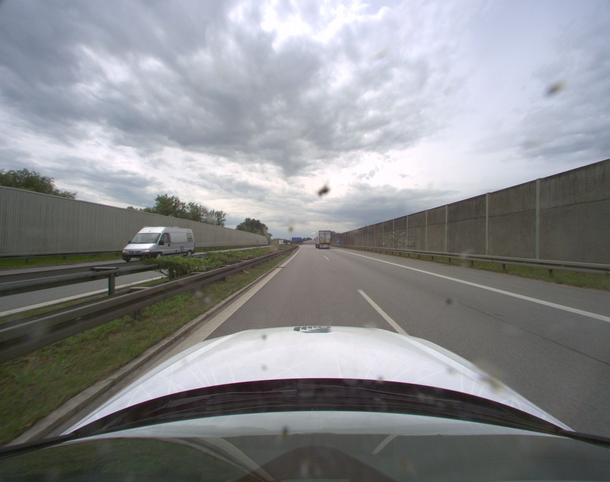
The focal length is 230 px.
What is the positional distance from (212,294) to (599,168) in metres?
14.0

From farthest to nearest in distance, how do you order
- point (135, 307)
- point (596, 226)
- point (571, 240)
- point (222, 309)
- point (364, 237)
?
point (364, 237)
point (571, 240)
point (596, 226)
point (222, 309)
point (135, 307)

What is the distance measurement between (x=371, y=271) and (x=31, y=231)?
2084 cm

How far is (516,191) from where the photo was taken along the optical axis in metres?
11.7

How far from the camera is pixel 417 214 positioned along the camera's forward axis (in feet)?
73.6

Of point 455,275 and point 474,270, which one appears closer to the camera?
point 455,275

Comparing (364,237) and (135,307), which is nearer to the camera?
(135,307)

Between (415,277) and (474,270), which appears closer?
(415,277)

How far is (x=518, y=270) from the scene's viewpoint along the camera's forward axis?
32.3 feet

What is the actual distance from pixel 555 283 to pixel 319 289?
790cm

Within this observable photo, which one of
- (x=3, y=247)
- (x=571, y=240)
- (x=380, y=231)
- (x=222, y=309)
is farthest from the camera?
(x=380, y=231)

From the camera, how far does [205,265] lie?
6.95 metres

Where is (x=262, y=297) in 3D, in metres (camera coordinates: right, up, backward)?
(-1.31, -1.60, -6.37)

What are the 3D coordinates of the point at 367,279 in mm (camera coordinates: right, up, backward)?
(2264, -1556, -8911)

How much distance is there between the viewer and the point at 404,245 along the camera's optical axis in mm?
25450

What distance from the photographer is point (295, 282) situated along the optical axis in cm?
867

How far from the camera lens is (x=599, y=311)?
183 inches

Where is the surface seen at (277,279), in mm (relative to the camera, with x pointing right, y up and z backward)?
(-1313, -1613, -9504)

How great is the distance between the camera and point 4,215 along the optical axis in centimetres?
1303

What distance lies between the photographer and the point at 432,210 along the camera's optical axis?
64.8 feet

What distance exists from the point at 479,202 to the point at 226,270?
15.4m

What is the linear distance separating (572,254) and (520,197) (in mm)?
3548

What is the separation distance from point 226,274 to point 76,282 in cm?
343
